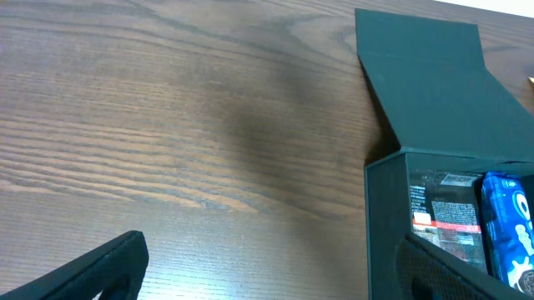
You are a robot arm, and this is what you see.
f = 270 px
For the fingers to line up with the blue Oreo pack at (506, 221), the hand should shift 26.5 centimeters right.
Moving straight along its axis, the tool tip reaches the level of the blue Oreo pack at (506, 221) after 16.4 centimeters.
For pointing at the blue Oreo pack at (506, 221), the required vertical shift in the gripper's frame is down.
